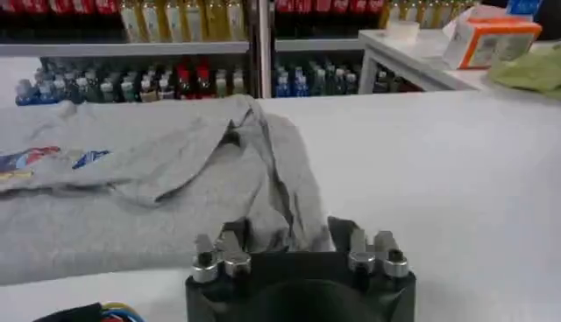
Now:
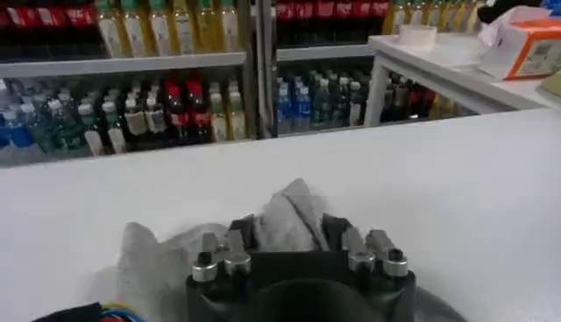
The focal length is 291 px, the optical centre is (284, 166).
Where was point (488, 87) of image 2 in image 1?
[441, 74]
